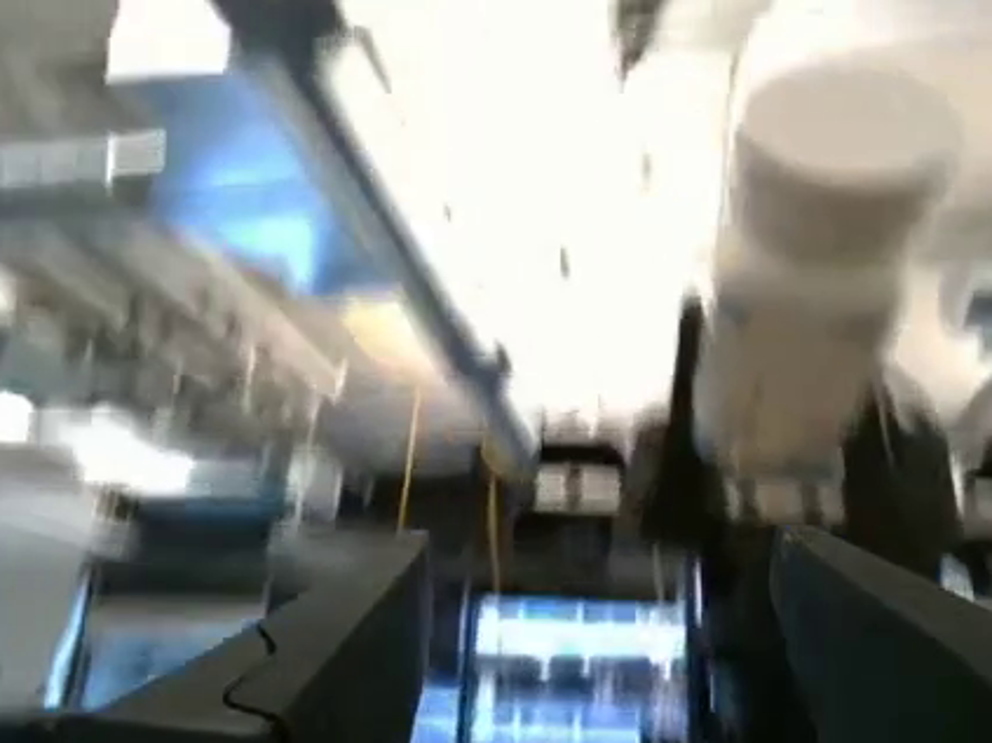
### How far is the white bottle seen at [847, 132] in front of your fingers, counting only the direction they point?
5.1 cm forward.

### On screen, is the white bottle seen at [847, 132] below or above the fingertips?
In the frame, the white bottle seen at [847, 132] is above the fingertips.

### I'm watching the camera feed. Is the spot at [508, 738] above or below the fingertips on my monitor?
The spot at [508, 738] appears below the fingertips in the frame.

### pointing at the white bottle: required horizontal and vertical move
Roughly 4.7 cm to the right and 5.9 cm up.

